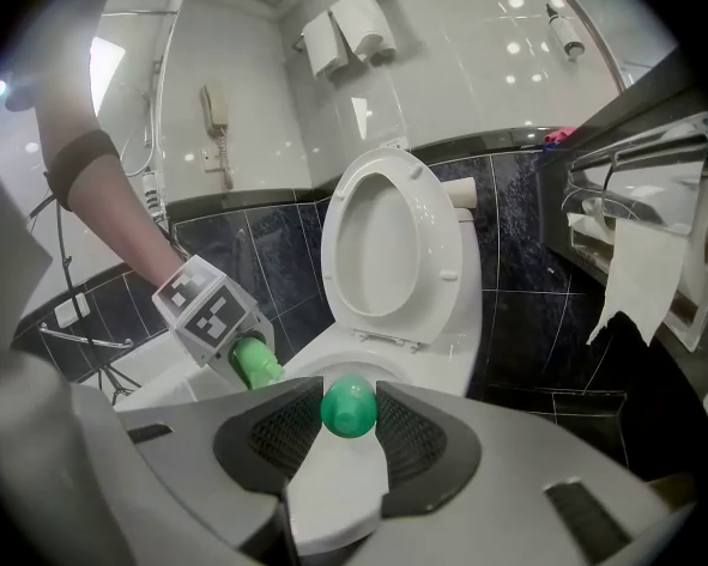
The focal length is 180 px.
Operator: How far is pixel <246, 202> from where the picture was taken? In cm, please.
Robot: 53.4cm
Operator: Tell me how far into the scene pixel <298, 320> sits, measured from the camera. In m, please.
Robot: 0.728m
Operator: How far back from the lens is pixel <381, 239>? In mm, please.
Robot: 423mm
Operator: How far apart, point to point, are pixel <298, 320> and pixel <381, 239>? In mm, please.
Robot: 499mm
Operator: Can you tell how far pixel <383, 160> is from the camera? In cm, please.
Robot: 35.1cm
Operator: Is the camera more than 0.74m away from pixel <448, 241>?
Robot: no
